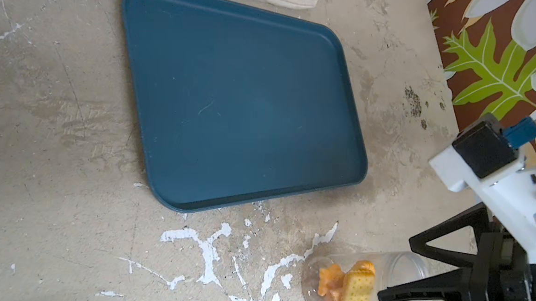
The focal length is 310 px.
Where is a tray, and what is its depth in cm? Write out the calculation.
Location: (246, 104)
Endpoints: (230, 2), (262, 199)
Apparent span = sqrt((262 - 230)^2 + (199 - 2)^2) = 200 px
Physical span: about 22.0 cm
Depth = focal length * physical span / apparent span = 310 * 22.0 / 200 = 34.1 cm
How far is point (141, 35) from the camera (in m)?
0.304
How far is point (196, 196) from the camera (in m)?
0.307
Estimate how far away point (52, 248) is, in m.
0.238
